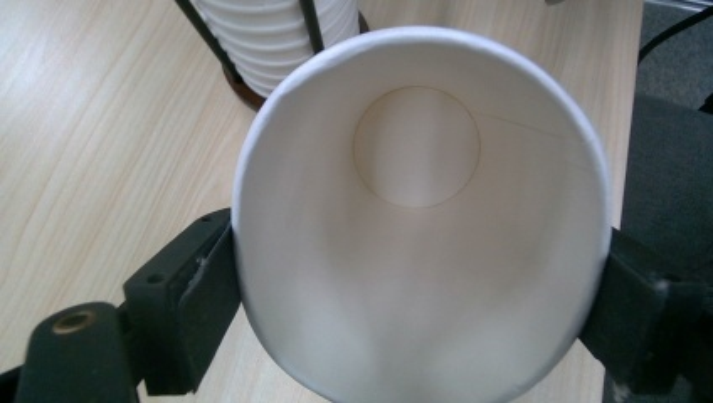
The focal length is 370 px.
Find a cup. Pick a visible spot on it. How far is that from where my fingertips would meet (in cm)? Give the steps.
Where the fingertips would meet: pixel (387, 225), depth ≈ 11.4 cm
Cup: pixel (421, 219), depth ≈ 14.5 cm
Forward = object depth - fingertip depth = 14.5 - 11.4 = 3.1 cm
Right of the fingertips ≈ 1.6 cm
Down from the fingertips ≈ -0.1 cm
Distance = √(forward² + right² + down²) = √(3.1² + 1.6² + (-0.1)²) = 3.5 cm
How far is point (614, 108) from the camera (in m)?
0.257
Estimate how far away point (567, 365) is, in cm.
21.1
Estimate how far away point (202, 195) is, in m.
0.240
